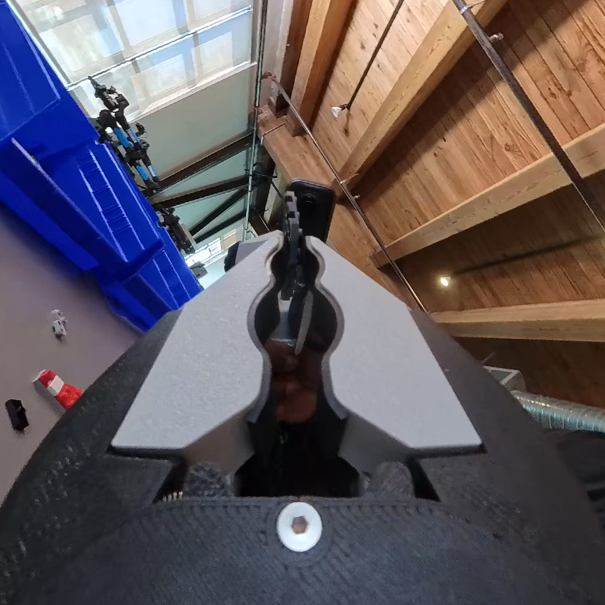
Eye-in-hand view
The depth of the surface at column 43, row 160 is 1.9 feet.
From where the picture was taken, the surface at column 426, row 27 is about 9.4 feet away.
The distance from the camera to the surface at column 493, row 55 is 6.4 feet.
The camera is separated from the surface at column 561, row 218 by 9.3 feet.
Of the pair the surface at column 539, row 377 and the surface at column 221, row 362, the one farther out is the surface at column 539, row 377.
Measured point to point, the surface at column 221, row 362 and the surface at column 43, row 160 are 2.2 feet apart.
